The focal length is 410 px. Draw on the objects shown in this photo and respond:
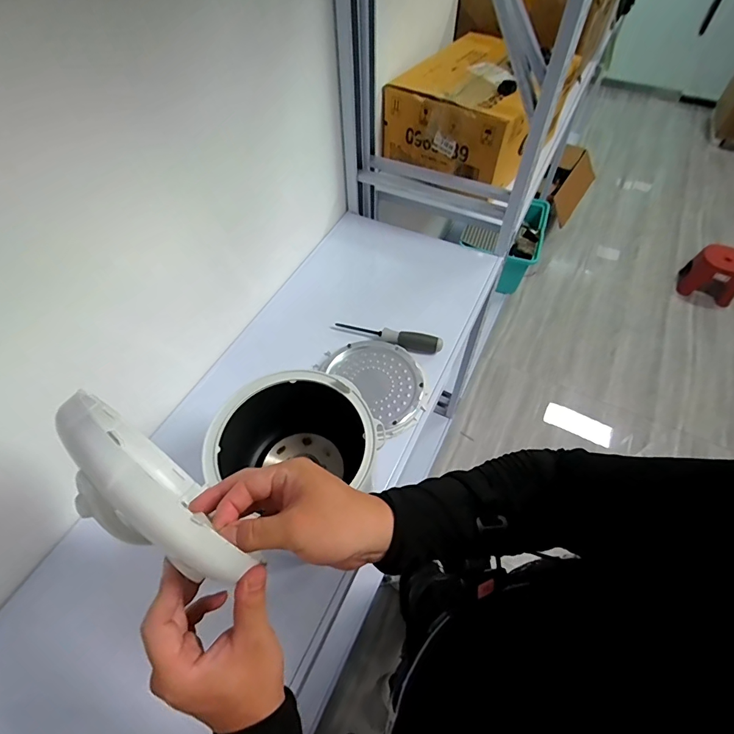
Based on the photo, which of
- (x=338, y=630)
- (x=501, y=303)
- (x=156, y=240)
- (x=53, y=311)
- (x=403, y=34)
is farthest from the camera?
(x=501, y=303)

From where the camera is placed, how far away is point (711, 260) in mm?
2075

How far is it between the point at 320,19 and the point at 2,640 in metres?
1.034

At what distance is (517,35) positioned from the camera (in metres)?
0.700

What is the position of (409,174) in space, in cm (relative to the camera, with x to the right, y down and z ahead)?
(10.9, -49.3, 106.2)

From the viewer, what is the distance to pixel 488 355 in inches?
80.07

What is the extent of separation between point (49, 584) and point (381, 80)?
1.422m

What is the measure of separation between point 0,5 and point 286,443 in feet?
2.302

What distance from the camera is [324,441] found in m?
0.605

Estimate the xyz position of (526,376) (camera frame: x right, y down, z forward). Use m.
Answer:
(0.767, 0.045, 1.993)

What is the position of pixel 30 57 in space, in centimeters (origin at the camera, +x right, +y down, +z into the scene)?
(-47.8, -44.1, 58.9)

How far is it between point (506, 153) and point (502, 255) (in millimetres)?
326

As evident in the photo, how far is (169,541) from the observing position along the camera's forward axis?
258 mm

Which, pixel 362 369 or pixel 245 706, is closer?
pixel 245 706

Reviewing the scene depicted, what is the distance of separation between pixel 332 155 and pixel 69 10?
484 mm

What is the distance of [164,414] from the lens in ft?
2.431

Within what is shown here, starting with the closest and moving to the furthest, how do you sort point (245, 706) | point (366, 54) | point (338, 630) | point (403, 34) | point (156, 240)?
point (245, 706) → point (156, 240) → point (366, 54) → point (338, 630) → point (403, 34)

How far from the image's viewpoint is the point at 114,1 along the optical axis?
22.65 inches

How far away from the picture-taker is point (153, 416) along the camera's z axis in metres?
0.732

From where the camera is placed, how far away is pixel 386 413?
2.331 ft

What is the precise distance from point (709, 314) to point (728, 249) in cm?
32.1

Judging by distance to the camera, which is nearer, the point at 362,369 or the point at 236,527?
the point at 236,527

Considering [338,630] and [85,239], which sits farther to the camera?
[338,630]
